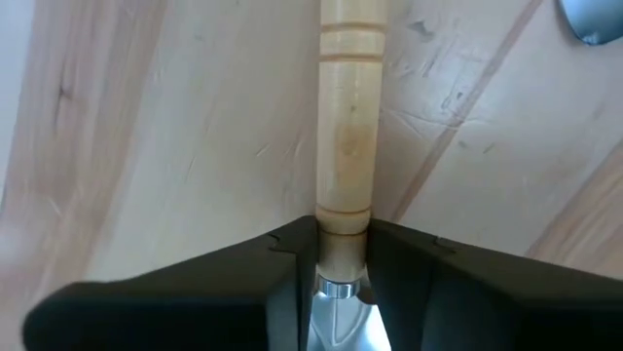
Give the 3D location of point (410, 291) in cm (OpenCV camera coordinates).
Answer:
(2.1, 2.5, 6.9)

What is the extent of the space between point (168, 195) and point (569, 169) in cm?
13.0

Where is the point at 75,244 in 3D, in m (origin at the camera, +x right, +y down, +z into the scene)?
(-0.090, 0.025, 0.119)

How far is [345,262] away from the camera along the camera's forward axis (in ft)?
0.306

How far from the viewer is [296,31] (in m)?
0.092

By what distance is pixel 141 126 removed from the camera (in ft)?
0.341

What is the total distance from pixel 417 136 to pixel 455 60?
24 millimetres

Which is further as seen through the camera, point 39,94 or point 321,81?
point 39,94

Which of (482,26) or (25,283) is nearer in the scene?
(482,26)

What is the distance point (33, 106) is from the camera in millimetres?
105

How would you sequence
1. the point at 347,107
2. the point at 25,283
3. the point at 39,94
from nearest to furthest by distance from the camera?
the point at 347,107 < the point at 39,94 < the point at 25,283

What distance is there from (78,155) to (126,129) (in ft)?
0.070

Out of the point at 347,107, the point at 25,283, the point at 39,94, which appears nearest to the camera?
the point at 347,107

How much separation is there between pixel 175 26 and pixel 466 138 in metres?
0.094

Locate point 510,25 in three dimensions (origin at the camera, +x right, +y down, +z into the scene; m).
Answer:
(0.055, -0.042, 0.087)

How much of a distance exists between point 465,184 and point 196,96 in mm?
90

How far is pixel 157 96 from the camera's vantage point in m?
0.101

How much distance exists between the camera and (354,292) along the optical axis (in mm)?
101

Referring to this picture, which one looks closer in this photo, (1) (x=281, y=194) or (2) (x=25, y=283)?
(1) (x=281, y=194)

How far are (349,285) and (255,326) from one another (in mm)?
69

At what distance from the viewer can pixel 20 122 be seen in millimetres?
107

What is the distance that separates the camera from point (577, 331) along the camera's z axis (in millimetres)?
36

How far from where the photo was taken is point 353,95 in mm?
78
